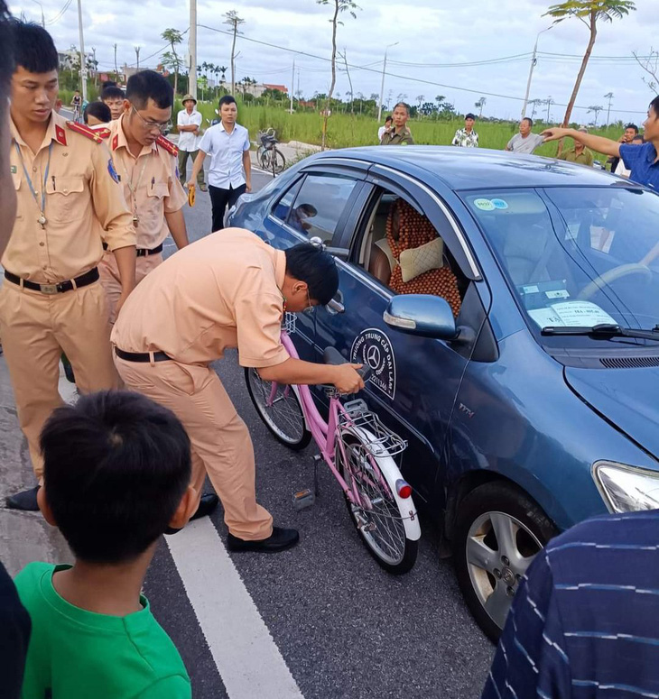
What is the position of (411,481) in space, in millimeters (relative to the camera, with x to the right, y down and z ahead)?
(354, 571, 2518)

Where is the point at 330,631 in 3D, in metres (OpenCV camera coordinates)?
(0.01, 1.08, 2.22)

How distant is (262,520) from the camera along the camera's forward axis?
2574 millimetres

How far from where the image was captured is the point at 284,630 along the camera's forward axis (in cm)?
223

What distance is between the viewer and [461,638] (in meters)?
2.22

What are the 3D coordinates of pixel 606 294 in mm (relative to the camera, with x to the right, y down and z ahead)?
(1128, -225, 2371)

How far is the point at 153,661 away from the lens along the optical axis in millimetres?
1041

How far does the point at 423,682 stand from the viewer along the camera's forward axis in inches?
80.4

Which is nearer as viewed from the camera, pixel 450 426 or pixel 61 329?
pixel 450 426

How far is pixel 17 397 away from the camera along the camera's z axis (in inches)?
108

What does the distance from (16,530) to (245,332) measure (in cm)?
150

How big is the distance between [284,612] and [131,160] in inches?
102

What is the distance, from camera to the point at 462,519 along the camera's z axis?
2.20m

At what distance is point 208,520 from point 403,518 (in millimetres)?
1080

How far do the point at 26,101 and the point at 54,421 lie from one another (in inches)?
67.2

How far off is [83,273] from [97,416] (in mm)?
1660

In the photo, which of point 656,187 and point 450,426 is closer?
point 450,426

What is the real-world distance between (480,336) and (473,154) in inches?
59.5

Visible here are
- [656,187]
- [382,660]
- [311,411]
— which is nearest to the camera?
[382,660]

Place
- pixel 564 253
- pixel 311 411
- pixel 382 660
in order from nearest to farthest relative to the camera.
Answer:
pixel 382 660 < pixel 564 253 < pixel 311 411

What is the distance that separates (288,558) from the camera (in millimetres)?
2607

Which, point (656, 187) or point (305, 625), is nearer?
point (305, 625)

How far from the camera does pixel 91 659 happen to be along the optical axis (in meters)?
1.02
